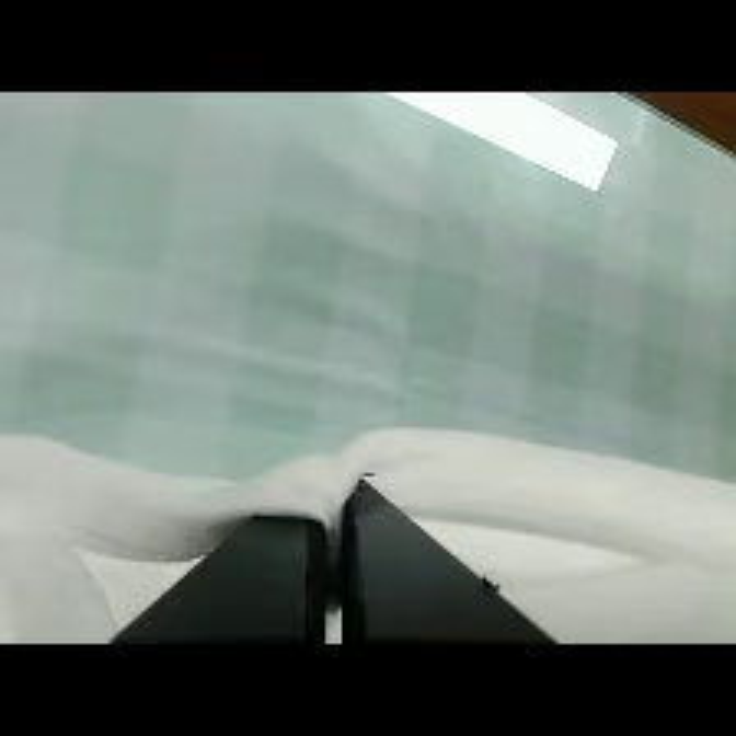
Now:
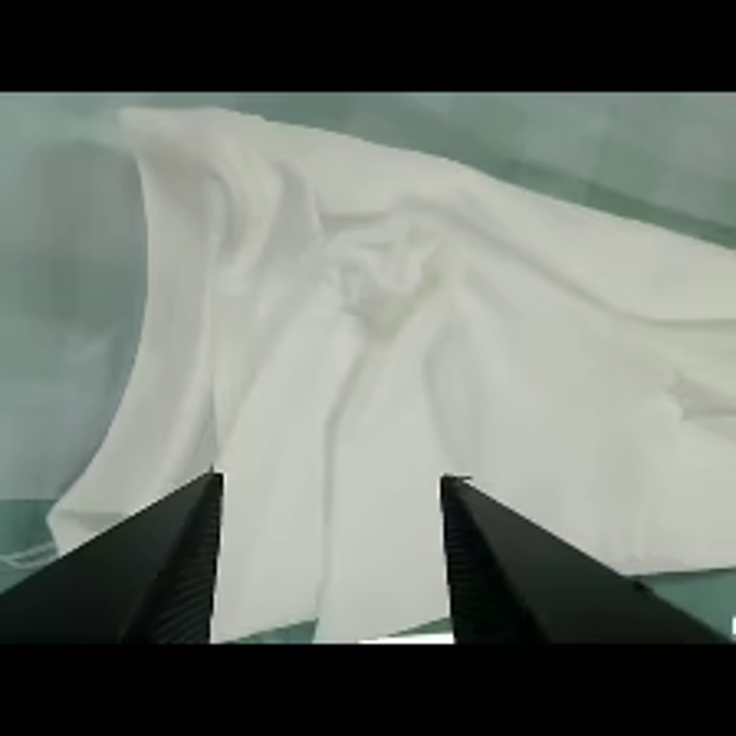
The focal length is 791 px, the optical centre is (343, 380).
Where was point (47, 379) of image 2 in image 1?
out of view
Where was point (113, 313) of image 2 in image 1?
out of view
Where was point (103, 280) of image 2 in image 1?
out of view
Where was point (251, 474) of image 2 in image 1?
out of view
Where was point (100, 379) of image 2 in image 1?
out of view
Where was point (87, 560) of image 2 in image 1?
on the gripper
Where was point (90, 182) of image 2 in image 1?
out of view
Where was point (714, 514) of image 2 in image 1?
out of view
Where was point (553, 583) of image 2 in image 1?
on the gripper
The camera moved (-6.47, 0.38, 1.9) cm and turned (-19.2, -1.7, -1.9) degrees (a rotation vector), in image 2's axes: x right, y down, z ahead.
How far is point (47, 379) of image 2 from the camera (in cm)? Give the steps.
In image 1: out of view, so can't triangulate
Depth by eye ≈ 24.2 cm
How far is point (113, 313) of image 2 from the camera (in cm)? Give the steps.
In image 1: out of view, so can't triangulate
Depth by eye ≈ 24.6 cm
